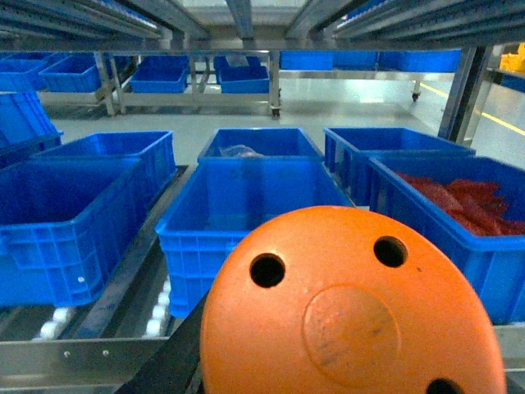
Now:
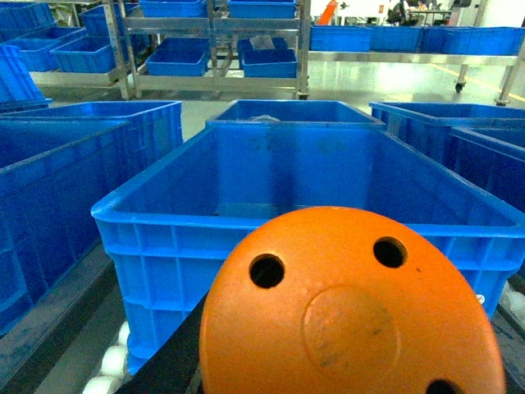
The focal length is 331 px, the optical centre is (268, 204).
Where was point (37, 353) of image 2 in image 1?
[117, 308]
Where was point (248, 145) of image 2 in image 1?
[229, 174]
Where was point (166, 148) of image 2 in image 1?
[162, 169]
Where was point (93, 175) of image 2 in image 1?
[124, 201]
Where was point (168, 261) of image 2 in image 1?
[194, 253]
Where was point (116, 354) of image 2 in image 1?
[159, 308]
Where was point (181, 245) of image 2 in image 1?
[200, 245]
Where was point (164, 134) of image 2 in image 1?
[161, 160]
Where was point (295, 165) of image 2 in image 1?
[262, 187]
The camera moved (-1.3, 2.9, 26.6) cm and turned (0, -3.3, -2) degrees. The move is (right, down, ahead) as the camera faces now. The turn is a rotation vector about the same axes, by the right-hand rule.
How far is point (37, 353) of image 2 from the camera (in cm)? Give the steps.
Match in image 1: (117, 308)
Lens distortion: small
With the camera's turn undone = (117, 308) rotated by (0, 3.3, 2) degrees = (136, 301)
Shift in x = 136 - 37 = 99 px
Pixels from centre = 136 - 268 = -132 px
Depth = (focal length * move right - pixels from centre * move ahead) / shift = (331 * (-1.3) - (-132) * 26.6) / 99 = (-430.3 - (-3511.2)) / 99 = 3080.9 / 99 = 31.1 cm
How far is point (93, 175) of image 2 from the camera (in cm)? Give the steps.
Match in image 1: (124, 201)
Lens distortion: small
With the camera's turn undone = (124, 201) rotated by (0, 3.3, 2) degrees = (146, 196)
Shift in x = 146 - 93 = 53 px
Pixels from centre = 146 - 268 = -122 px
Depth = (focal length * move right - pixels from centre * move ahead) / shift = (331 * (-1.3) - (-122) * 26.6) / 53 = (-430.3 - (-3245.2)) / 53 = 2814.9 / 53 = 53.1 cm
